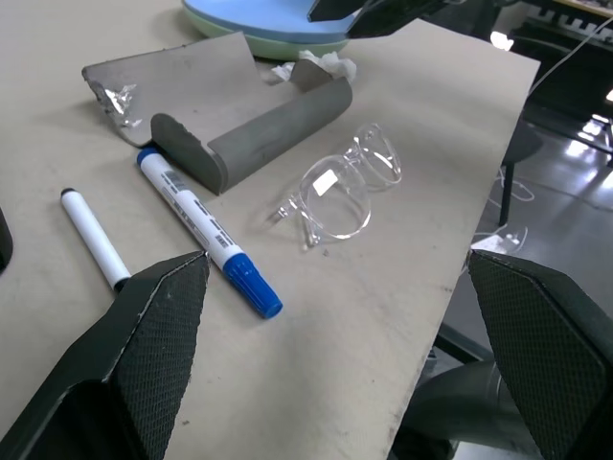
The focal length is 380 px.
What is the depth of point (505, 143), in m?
0.292
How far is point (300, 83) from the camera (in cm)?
27.0
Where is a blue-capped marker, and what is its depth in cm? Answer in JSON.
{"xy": [226, 253], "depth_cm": 14.2}
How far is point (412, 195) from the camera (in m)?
0.212
